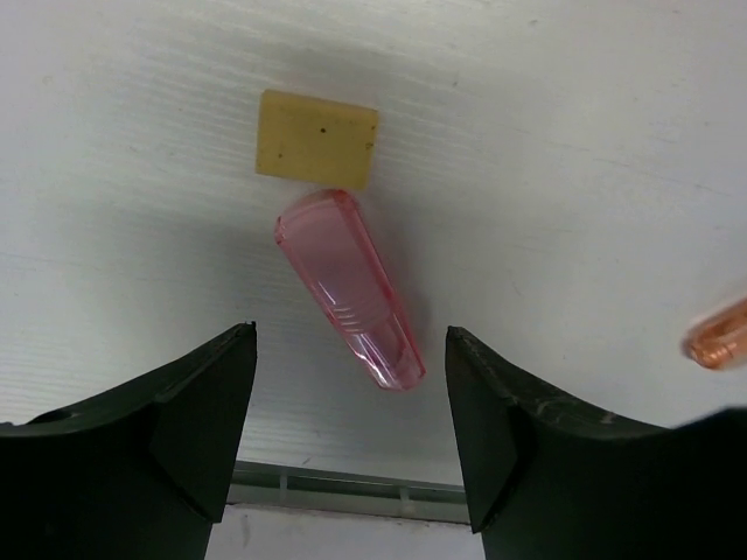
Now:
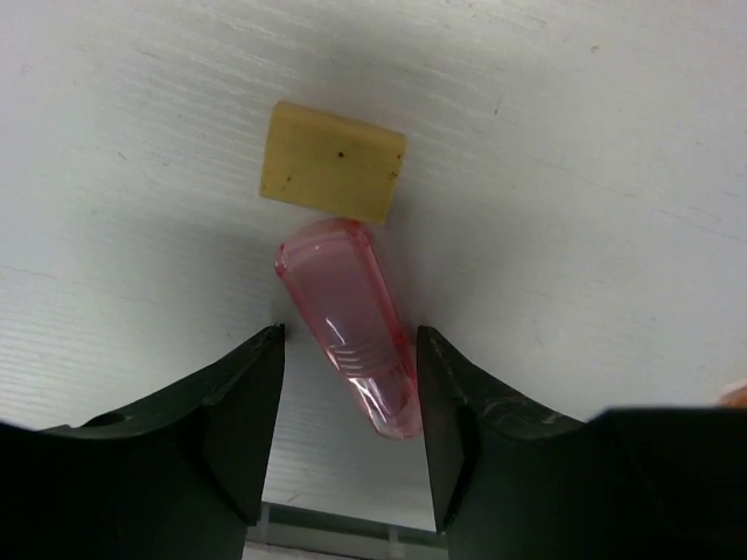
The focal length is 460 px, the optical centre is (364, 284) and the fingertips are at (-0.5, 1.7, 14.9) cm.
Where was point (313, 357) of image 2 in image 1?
[312, 322]
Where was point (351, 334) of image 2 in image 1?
[345, 293]
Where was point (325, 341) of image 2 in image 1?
[322, 301]
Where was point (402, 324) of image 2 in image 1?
[390, 284]
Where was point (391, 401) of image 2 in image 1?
[388, 353]
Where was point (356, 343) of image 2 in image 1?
[351, 301]
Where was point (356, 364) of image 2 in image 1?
[353, 320]
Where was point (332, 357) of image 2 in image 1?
[330, 316]
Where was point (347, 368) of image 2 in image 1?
[345, 324]
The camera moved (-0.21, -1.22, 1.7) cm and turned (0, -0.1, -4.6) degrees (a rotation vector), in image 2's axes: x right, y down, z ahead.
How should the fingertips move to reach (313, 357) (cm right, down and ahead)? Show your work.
Same point in image 1: (312, 322)
Lens distortion: small
Without the rotation = (312, 322) rotated by (0, 0.1, 4.6) degrees = (310, 318)
Disparity in y = 318 - 357 = -39 px
Pixels from centre = 318 - 284 = 34 px
Depth = (focal length * move down - pixels from centre * move ahead) / disparity = (460 * (-1.22) - 34 * 1.7) / (-39) = (-561.2 - 57.8) / (-39) = -619 / (-39) = 15.9 cm
Right of the camera = (x - centre x) * depth / focal length = (313 - 364) * 15.9 / 460 = -1.8 cm
Down from the camera = (y - centre y) * depth / focal length = (357 - 284) * 15.9 / 460 = 2.5 cm
From the fingertips = (right, down, depth) - fingertips = (-1.8, 2.5, 15.9) - (-0.5, 1.7, 14.9) = (-1.3, 0.8, 1.0) cm
Between the fingers? maybe
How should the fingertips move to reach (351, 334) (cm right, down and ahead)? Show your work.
Same point in image 1: (345, 293)
Lens distortion: small
Without the rotation = (345, 293) rotated by (0, 0.1, 4.6) degrees = (345, 291)
Disparity in y = 291 - 334 = -43 px
Pixels from centre = 291 - 284 = 7 px
Depth = (focal length * move down - pixels from centre * move ahead) / disparity = (460 * (-1.22) - 7 * 1.7) / (-43) = (-561.2 - 11.9) / (-43) = -573.1 / (-43) = 13.3 cm
Right of the camera = (x - centre x) * depth / focal length = (351 - 364) * 13.3 / 460 = -0.4 cm
Down from the camera = (y - centre y) * depth / focal length = (334 - 284) * 13.3 / 460 = 1.4 cm
From the fingertips = (right, down, depth) - fingertips = (-0.4, 1.4, 13.3) - (-0.5, 1.7, 14.9) = (0.1, -0.3, -1.6) cm
Between the fingers? maybe
